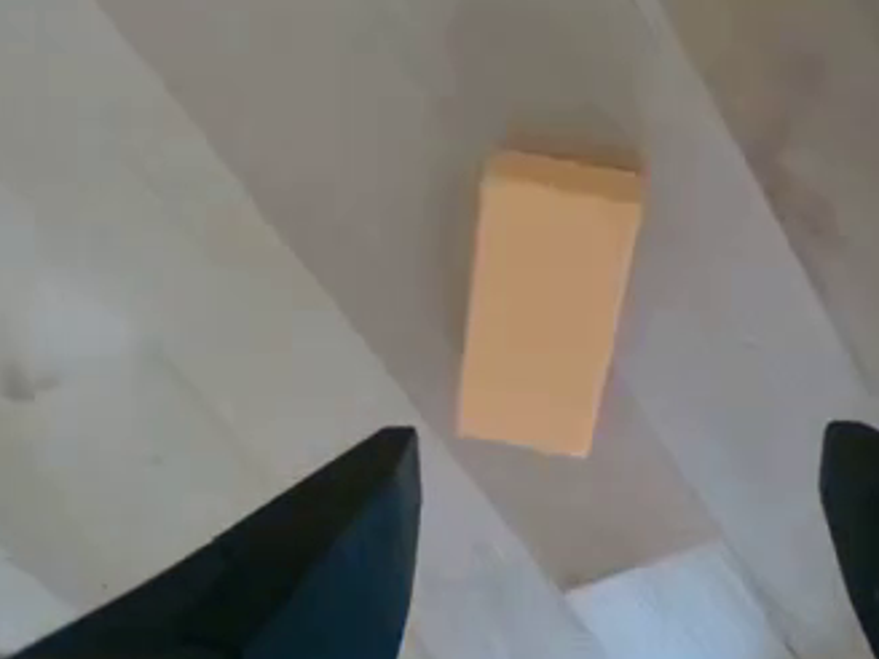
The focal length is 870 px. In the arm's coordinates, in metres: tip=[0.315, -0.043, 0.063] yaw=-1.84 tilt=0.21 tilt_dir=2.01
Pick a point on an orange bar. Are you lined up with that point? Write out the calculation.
Orange bar: pixel (550, 301)
Where the gripper would land: (660, 244)
Error right in the image ≈ -0.020 m
Error up in the image ≈ -0.008 m
Image right, in the arm's axes = (cos(yaw), sin(yaw)) = (cos(-1.84), sin(-1.84)) = (-0.266, -0.964)
Image up, in the arm's axes = (-sin(yaw), cos(yaw)) = (0.964, -0.266)
Move = error right · image right + error up · image up = -0.020 · (-0.266, -0.964) + (-0.008) · (0.964, -0.266) = (-0.002, 0.021) m
New position = tip + move = (0.315, -0.043) + (-0.002, 0.021) = (0.313, -0.022) m
Distance to move = √((-0.002)² + 0.021²) = 0.021 m
Lined up (within 0.02 m)? 0.021 ≥ 0.02, so no
